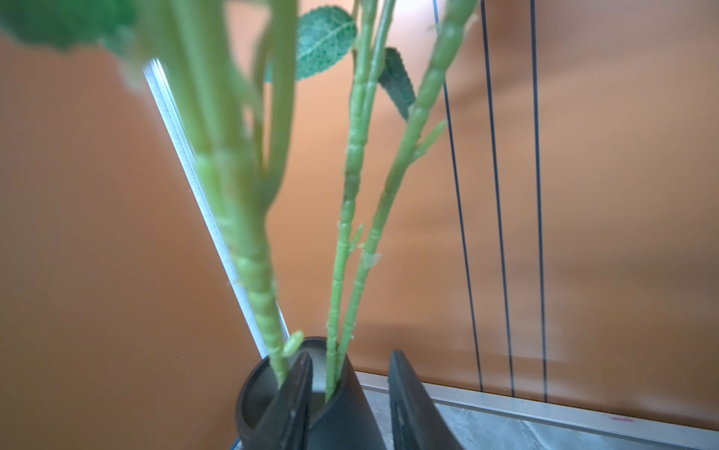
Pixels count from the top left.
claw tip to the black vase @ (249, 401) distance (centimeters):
10
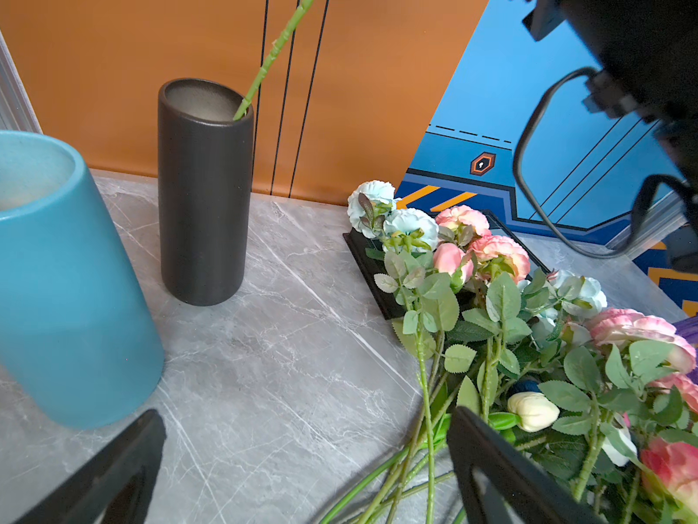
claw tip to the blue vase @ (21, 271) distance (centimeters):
14
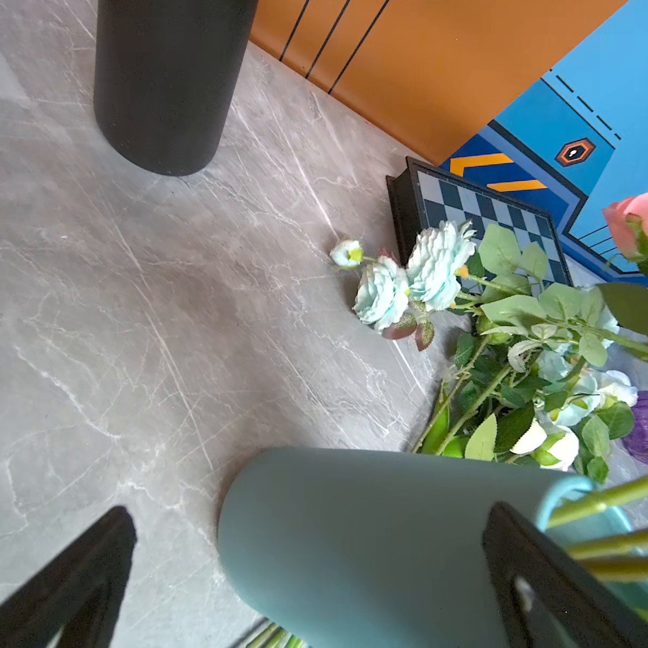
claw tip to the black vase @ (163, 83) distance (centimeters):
26
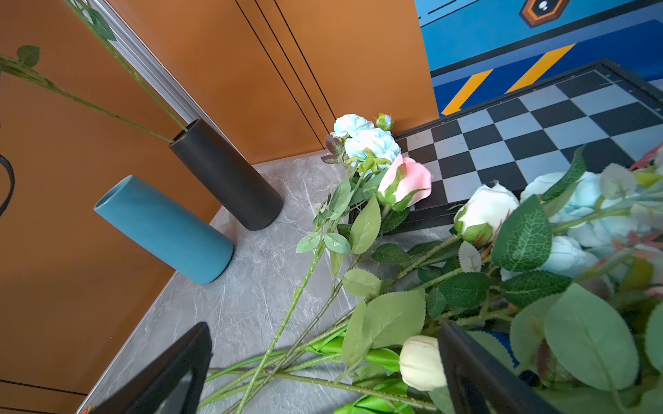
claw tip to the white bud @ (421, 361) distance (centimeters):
12
